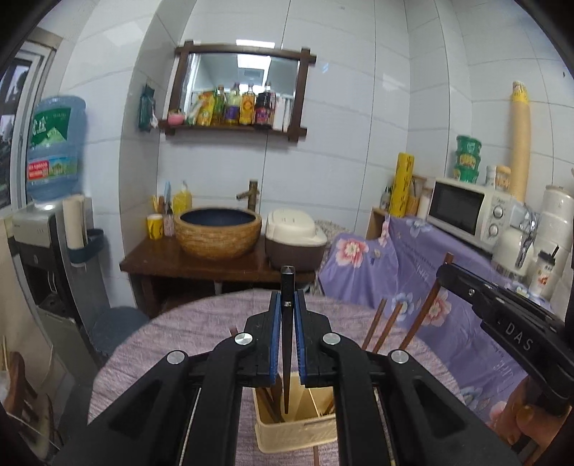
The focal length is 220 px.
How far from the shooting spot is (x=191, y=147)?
3.281 feet

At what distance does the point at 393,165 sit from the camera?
4.047 feet

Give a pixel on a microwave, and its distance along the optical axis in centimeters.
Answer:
(466,212), 70.5 centimeters

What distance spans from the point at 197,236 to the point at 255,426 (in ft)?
2.10

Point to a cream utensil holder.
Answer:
[297,435]

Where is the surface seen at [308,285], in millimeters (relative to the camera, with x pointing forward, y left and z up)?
(854, -82, -176)

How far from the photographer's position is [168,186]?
102.9 cm

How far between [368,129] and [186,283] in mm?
1356

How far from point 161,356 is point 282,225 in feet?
1.80

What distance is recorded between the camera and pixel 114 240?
70.4 centimetres

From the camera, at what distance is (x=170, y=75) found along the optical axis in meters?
0.82

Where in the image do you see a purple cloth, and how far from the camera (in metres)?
[186, 333], 0.447 metres

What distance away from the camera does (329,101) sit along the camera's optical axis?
3.404 feet

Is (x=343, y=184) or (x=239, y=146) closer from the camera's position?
(x=239, y=146)

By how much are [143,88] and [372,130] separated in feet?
4.07

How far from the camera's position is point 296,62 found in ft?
3.04

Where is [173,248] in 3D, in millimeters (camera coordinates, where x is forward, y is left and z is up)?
(874, 498, -37)

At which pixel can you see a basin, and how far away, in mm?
[219, 232], 754 mm

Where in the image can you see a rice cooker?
(294, 236)

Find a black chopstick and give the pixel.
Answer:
[287,344]

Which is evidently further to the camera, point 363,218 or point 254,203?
point 363,218

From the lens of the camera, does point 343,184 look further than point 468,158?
Yes

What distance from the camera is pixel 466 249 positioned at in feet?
2.13
